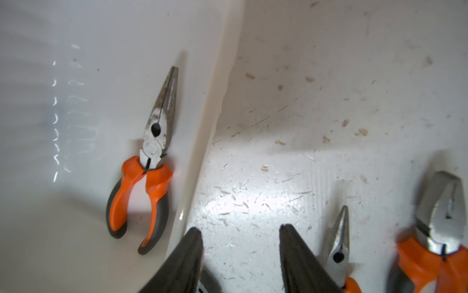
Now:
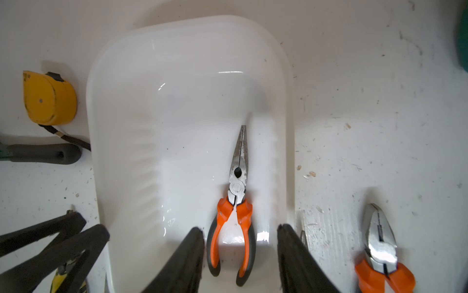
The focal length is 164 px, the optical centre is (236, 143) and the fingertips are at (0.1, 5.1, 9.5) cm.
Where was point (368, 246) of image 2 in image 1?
[427, 224]
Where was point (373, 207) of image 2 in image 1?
[447, 176]
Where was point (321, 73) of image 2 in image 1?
out of view
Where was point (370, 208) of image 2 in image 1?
[440, 178]
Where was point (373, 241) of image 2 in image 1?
[437, 218]
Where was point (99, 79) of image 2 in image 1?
out of view
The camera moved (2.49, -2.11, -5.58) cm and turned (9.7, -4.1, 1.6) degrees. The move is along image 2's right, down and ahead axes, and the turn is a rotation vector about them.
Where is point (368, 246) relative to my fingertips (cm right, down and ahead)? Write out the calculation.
Match in image 1: (427, 224)
Lens distortion: small
Without the rotation = (427, 224) rotated by (-9.7, 4.1, -1.6) degrees = (485, 266)
Shift in x = 485 - 368 = 117 px
Pixels from centre = 485 - 236 = 249 px
Depth = (focal length * move right - pixels from centre * move ahead) / shift = (164 * 2.49 - 249 * (-5.58)) / 117 = (408.36 - (-1389.42)) / 117 = 1797.78 / 117 = 15.4 cm
Right of the camera ≈ 12.4 cm
Down from the camera ≈ 9.0 cm
Offset = (right, down, depth) - fingertips = (12.4, 9.0, 15.4) - (0.1, 5.1, 9.5) = (12.3, 3.9, 5.9) cm
Between the fingers? no
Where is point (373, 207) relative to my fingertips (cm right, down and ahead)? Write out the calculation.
Match in image 1: (447, 176)
Lens distortion: small
Without the rotation = (447, 176) rotated by (-9.7, 4.1, -1.6) degrees = (495, 204)
Shift in x = 495 - 373 = 122 px
Pixels from centre = 495 - 236 = 259 px
Depth = (focal length * move right - pixels from centre * move ahead) / shift = (164 * 2.49 - 259 * (-5.58)) / 122 = (408.36 - (-1445.22)) / 122 = 1853.58 / 122 = 15.2 cm
Right of the camera ≈ 12.7 cm
Down from the camera ≈ 5.5 cm
Offset = (right, down, depth) - fingertips = (12.7, 5.5, 15.2) - (0.1, 5.1, 9.5) = (12.6, 0.4, 5.7) cm
Between the fingers? no
